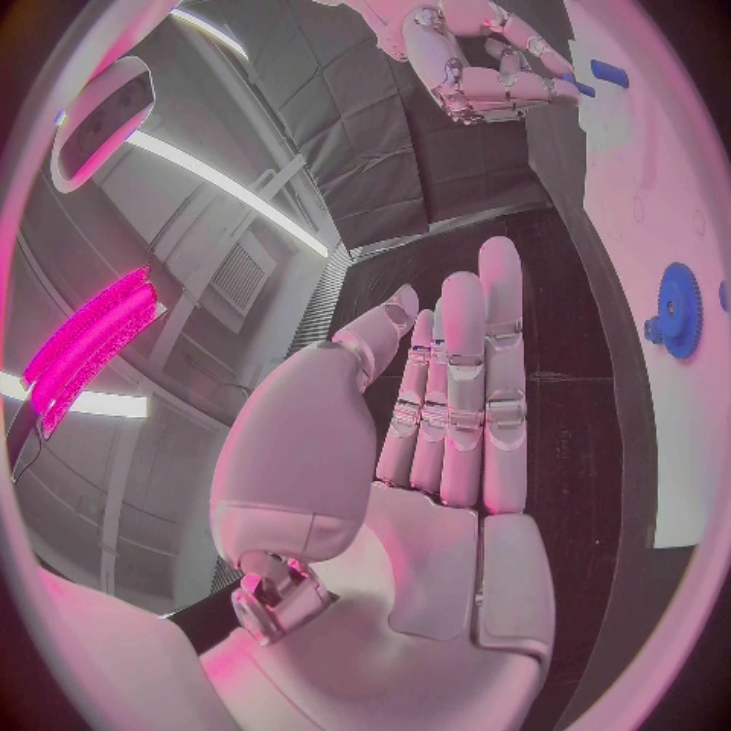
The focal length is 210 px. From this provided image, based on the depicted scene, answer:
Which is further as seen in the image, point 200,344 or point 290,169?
point 290,169

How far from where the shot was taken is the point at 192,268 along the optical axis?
119.2cm

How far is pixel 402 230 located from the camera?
1.089 metres

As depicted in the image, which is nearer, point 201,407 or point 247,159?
point 201,407

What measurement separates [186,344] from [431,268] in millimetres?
1721

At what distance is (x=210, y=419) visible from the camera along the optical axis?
1.312 meters

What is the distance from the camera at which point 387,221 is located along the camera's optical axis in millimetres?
1080

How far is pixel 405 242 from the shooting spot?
1094mm

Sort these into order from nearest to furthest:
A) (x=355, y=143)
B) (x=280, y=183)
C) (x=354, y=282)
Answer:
1. (x=355, y=143)
2. (x=354, y=282)
3. (x=280, y=183)

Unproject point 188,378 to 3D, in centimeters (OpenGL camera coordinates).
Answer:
(-136.9, -6.7, -120.5)

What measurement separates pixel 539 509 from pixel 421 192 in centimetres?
119.0

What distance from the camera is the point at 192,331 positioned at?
1.228 meters

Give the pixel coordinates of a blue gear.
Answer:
(676, 309)

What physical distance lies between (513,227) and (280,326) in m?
1.766

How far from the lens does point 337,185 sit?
3.290 ft

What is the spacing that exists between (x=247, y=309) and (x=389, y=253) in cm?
120.4

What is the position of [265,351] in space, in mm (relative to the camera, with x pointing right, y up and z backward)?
(-876, 111, -1620)

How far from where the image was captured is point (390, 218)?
1.060 meters
